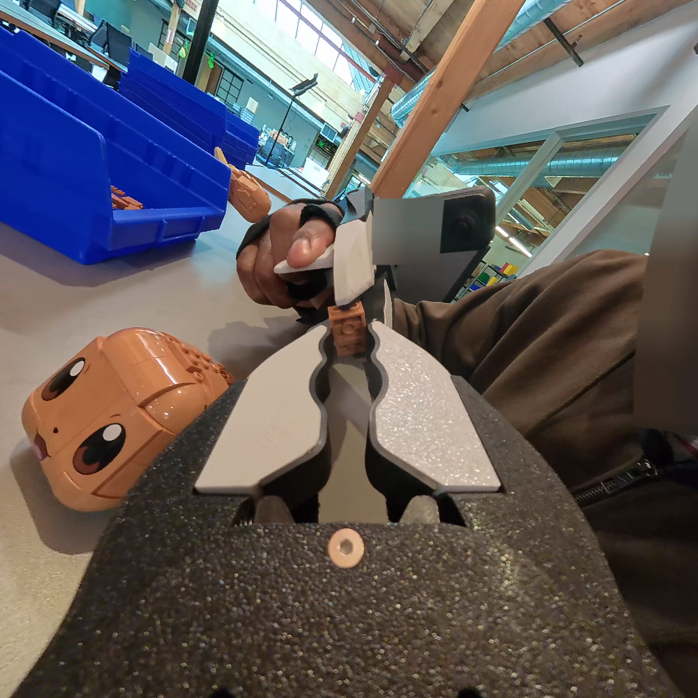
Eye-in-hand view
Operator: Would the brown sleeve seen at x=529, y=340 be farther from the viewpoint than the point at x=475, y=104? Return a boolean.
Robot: False
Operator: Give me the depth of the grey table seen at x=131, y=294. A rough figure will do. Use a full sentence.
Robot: The camera depth at the grey table seen at x=131, y=294 is 24 cm.
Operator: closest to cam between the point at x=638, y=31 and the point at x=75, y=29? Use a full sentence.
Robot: Of the point at x=638, y=31 and the point at x=75, y=29, nearest the camera position is the point at x=638, y=31.
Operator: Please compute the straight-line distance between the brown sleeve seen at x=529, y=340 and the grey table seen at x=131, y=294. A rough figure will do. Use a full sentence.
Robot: Going straight from the brown sleeve seen at x=529, y=340 to the grey table seen at x=131, y=294 covers 38 cm.
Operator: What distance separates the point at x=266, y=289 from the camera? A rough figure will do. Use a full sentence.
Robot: The range from the camera to the point at x=266, y=289 is 22 cm.
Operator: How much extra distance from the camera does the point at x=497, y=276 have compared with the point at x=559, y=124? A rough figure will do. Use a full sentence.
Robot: Relative to the camera, the point at x=497, y=276 is deeper than the point at x=559, y=124 by 180 cm.
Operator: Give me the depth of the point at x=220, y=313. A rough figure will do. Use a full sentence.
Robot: The point at x=220, y=313 lies at roughly 29 cm from the camera.
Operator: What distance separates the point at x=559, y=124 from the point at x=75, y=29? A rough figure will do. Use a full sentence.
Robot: The segment joining the point at x=559, y=124 and the point at x=75, y=29 has a length of 611 cm.
